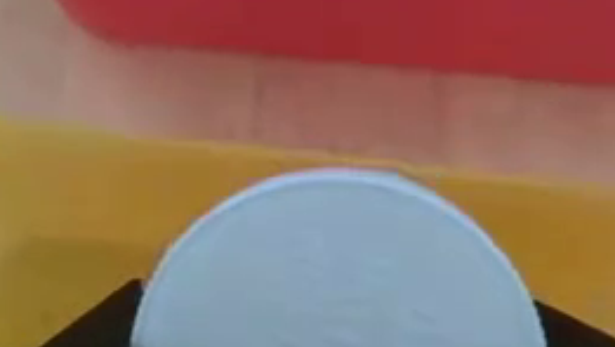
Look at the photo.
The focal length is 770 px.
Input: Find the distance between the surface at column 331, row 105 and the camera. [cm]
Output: roughly 18.4 centimeters
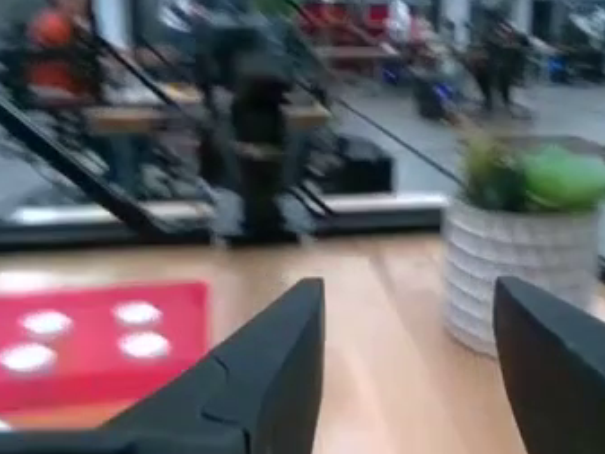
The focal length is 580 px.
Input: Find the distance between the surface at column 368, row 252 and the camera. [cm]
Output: roughly 73.3 centimeters
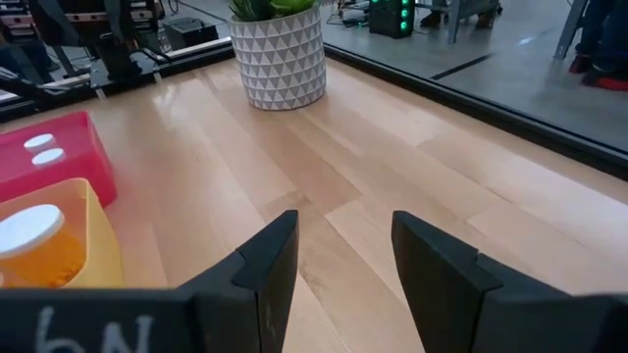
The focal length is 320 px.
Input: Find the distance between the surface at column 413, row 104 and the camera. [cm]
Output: roughly 44.6 centimeters
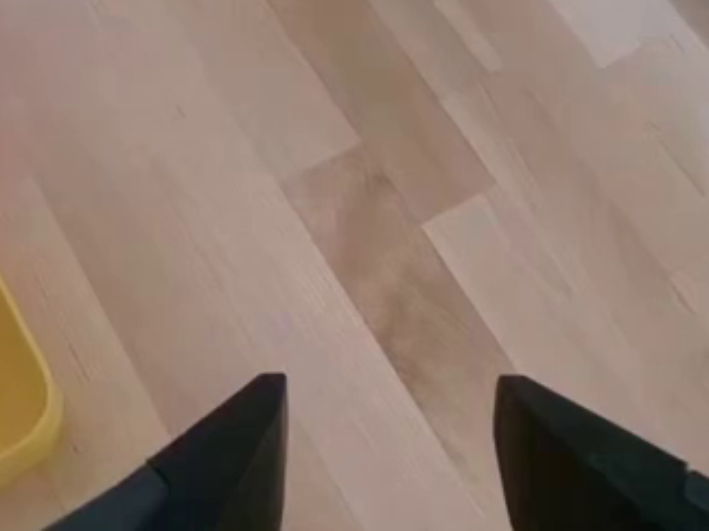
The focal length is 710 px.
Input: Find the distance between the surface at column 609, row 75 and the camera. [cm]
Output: roughly 38.4 centimeters
